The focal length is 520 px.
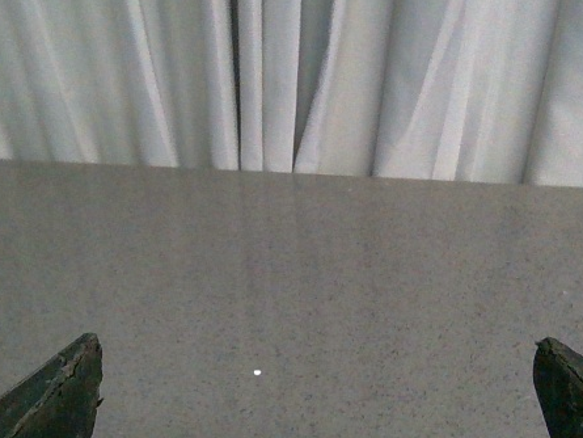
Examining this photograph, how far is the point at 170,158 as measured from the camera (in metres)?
0.72

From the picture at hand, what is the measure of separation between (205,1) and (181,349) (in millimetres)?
383

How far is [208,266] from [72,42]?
36.8 cm

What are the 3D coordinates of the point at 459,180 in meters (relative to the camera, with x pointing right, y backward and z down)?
(0.209, -0.660, -0.048)

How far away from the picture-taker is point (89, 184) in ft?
2.23

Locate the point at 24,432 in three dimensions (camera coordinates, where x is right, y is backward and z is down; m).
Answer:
(-0.038, -0.071, 0.030)

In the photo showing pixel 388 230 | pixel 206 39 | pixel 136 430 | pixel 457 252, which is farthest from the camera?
pixel 206 39

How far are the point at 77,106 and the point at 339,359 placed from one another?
519 mm

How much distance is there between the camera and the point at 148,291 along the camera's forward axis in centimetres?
47.8

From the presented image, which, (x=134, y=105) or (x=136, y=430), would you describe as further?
(x=134, y=105)

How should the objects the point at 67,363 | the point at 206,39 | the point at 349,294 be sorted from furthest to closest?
1. the point at 206,39
2. the point at 349,294
3. the point at 67,363

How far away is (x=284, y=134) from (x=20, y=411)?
0.60m

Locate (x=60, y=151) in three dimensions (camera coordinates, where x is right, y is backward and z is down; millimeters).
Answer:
(-330, -737, -96)

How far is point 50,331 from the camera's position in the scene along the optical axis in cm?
43.2

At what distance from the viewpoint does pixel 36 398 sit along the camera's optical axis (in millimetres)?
76

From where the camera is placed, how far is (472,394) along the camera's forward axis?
1.215 feet

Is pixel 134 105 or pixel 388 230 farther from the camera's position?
pixel 134 105

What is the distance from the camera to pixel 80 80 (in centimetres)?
68.5

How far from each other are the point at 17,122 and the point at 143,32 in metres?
0.26

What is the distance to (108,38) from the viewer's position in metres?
0.65

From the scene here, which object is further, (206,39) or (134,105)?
(134,105)

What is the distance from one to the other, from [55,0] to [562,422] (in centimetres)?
70.7

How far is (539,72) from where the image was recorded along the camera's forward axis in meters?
0.60
